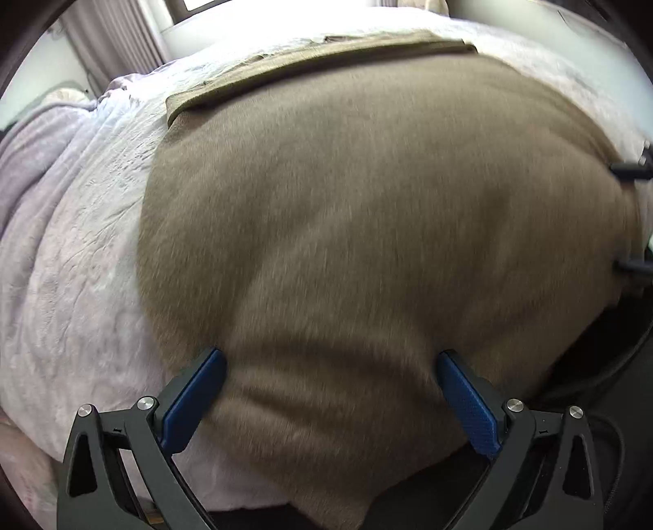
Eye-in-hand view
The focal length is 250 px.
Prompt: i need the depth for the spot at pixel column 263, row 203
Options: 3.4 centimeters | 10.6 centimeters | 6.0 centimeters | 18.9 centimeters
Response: 10.6 centimeters

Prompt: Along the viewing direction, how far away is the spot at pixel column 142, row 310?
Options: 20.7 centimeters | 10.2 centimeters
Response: 10.2 centimeters

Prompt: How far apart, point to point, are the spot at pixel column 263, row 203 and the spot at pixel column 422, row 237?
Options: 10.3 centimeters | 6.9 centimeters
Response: 6.9 centimeters

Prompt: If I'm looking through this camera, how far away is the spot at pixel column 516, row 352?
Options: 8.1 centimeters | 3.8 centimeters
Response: 8.1 centimeters

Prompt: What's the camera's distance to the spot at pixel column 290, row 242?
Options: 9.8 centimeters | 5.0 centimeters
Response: 9.8 centimeters

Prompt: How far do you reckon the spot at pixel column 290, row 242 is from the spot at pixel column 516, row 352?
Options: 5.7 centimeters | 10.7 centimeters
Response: 10.7 centimeters

